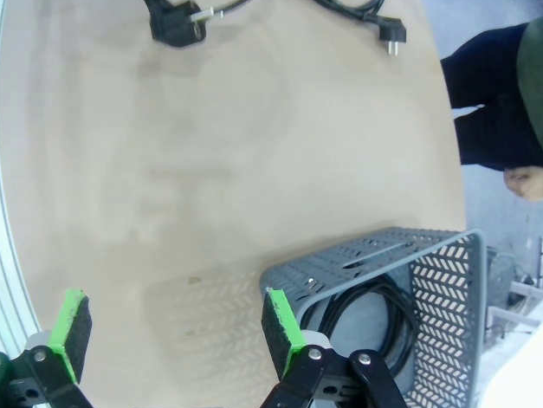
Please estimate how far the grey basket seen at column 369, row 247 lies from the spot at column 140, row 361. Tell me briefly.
approx 27.6 cm
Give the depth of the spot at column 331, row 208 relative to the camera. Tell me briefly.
Close to 34.8 cm.
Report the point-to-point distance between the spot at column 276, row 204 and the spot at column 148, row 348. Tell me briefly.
Looks like 21.1 cm.
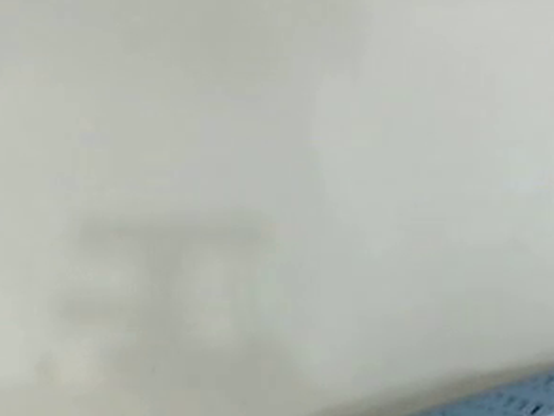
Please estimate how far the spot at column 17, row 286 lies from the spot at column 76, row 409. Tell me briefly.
approx 6.2 cm
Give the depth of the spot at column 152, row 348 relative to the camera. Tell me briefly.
Close to 30.7 cm.
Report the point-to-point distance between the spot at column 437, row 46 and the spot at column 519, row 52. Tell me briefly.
Looks like 4.8 cm.
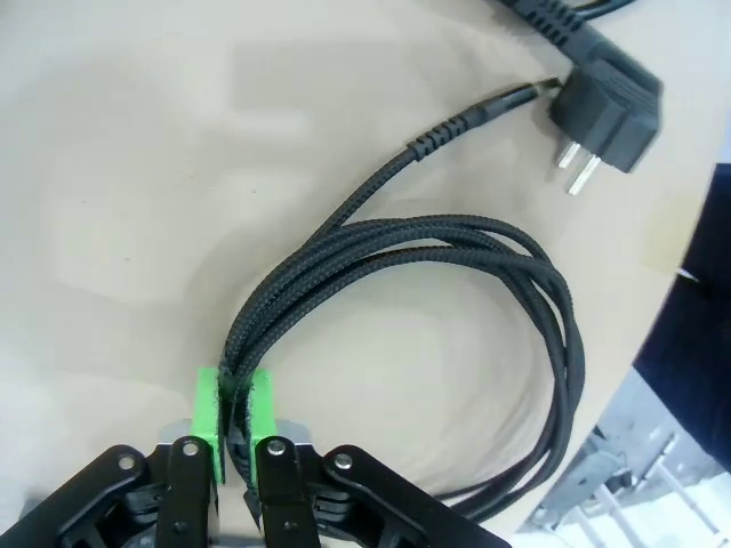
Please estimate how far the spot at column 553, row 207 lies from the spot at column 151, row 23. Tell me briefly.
approx 15.1 cm
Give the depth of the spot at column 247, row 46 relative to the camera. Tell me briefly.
Close to 10.5 cm.
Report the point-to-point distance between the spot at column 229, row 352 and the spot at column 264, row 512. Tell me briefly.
Looks like 6.1 cm.
